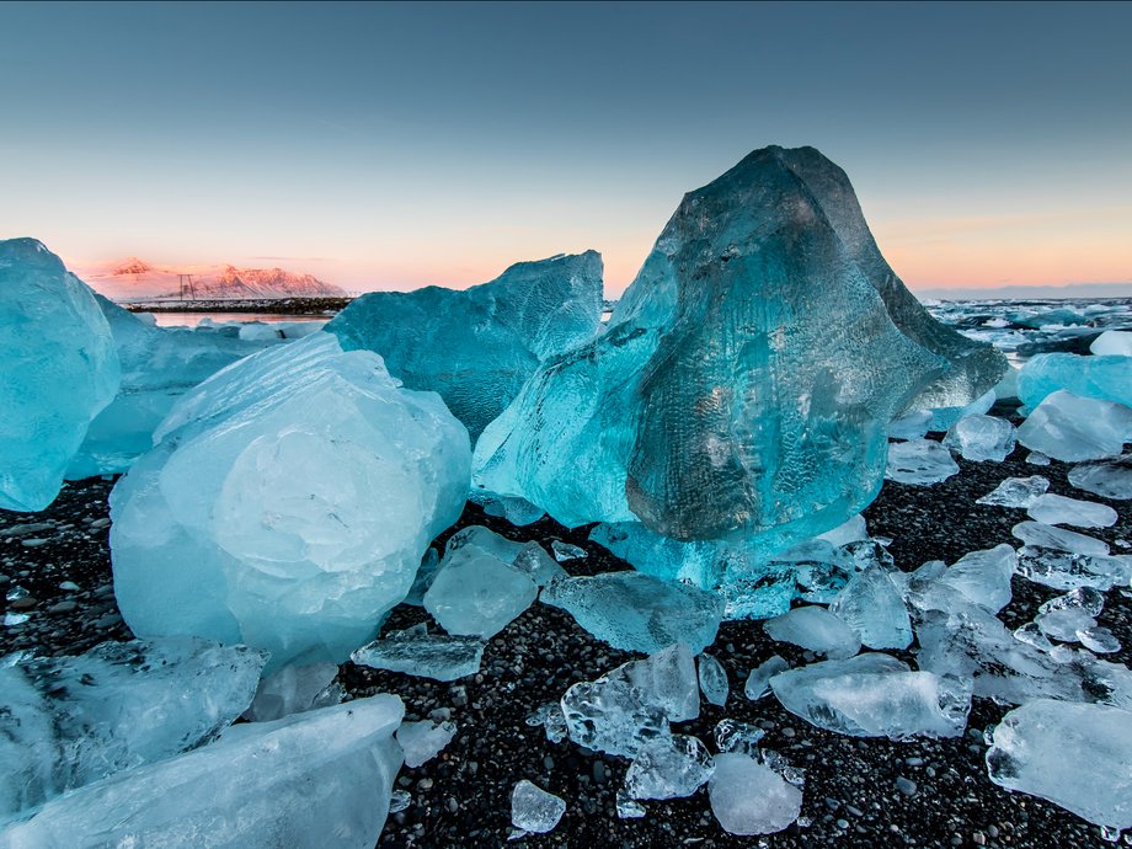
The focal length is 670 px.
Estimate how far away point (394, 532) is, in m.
1.353
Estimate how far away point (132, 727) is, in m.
1.012
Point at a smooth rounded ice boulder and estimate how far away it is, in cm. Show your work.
Position in the image: (286, 505)
Opposite edges: (118, 603), (448, 411)
Apparent span = sqrt((448 - 118)^2 + (603 - 411)^2) = 382 px
Actual span: about 75.0 cm
Distance = focal length * actual span / apparent span = 670 * 75.0 / 382 = 131.5 cm
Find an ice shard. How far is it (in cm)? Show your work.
Position in the image: (733, 373)
Opposite edges: (508, 495), (892, 277)
Apparent span = sqrt((892 - 508)^2 + (495 - 277)^2) = 442 px
Actual span: about 98.0 cm
Distance = focal length * actual span / apparent span = 670 * 98.0 / 442 = 148.6 cm
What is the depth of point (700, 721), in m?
1.134
